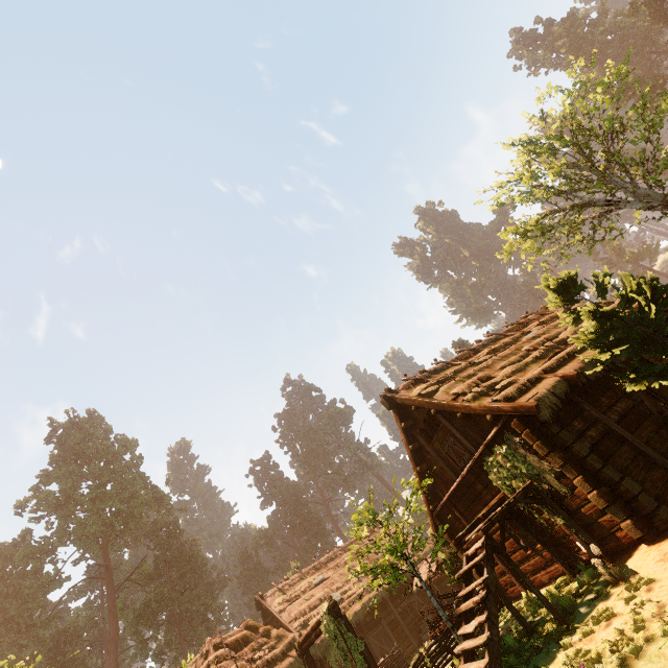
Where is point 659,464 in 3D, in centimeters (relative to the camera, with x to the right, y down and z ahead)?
(814, 328, 837)

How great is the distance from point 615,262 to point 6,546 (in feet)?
355

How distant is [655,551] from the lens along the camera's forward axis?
22.4 ft

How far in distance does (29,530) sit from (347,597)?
177ft

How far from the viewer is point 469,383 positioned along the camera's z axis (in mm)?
11727

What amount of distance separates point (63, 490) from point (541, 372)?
6055 cm

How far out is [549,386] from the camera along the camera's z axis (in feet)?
31.3

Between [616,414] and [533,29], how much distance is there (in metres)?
87.5

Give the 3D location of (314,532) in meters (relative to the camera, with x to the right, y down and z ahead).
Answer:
(-3.31, 34.10, 57.28)

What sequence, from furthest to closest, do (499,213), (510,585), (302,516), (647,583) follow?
(499,213)
(302,516)
(510,585)
(647,583)

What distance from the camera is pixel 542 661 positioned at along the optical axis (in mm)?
6461

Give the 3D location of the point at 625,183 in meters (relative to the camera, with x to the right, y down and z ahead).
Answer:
(16.68, -8.62, 19.09)

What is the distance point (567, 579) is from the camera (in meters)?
9.31

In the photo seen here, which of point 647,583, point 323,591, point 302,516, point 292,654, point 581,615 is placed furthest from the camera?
point 302,516

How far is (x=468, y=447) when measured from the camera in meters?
11.7

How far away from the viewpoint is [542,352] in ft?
41.0

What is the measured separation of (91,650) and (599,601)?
81842mm

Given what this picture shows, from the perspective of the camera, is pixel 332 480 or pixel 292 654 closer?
pixel 292 654

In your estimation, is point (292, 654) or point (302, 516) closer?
point (292, 654)

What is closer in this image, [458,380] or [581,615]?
[581,615]

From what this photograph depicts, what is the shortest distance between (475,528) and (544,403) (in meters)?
4.05

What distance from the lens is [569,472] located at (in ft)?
27.0

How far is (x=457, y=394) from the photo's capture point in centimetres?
1160
